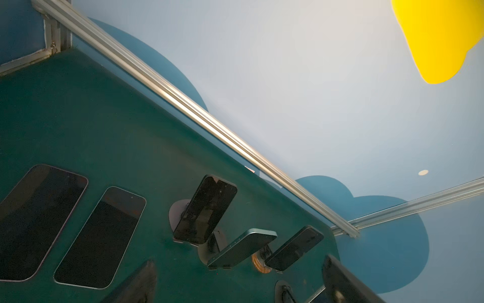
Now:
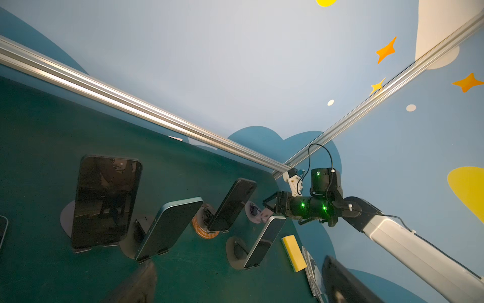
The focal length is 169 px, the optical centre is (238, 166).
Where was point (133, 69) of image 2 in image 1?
[238, 113]
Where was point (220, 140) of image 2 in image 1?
[289, 181]
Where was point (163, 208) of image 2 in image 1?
[249, 232]
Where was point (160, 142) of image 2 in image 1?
[238, 170]
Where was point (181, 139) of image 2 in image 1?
[253, 171]
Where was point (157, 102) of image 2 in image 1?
[246, 138]
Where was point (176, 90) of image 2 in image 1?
[264, 132]
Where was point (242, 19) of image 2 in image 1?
[338, 86]
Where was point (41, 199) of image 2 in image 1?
[162, 193]
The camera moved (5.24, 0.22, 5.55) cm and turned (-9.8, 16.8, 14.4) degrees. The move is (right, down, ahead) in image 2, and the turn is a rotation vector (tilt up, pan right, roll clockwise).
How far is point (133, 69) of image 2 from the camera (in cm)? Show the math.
Match in image 1: (238, 113)
Lens distortion: small, but non-square pixels can throw off triangulation
Depth by eye ≈ 37.8 cm
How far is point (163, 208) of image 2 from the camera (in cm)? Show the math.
Match in image 1: (249, 232)
Lens distortion: small, but non-square pixels can throw off triangulation
Depth by eye ≈ 22.6 cm
